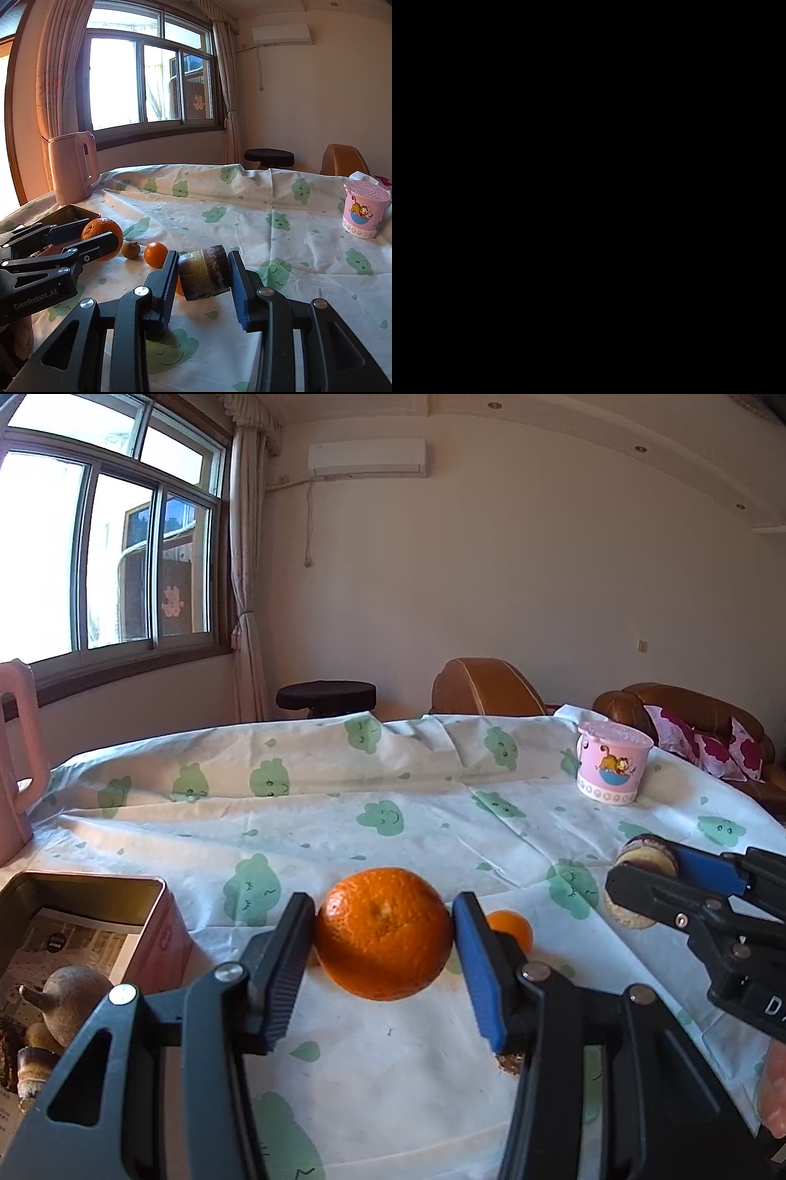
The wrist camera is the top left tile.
What distance is the small brownish fruit at 131,249 from the camera at (centimeters)? -> Around 24.7 cm
Measure how far pixel 327,279 and the small brownish fruit at 131,249 are from each other. [centimeters] -> Around 27.1 cm
Length of the straight line joining pixel 58,203 and pixel 216,119 (centimeters)? -> Around 218.8 cm
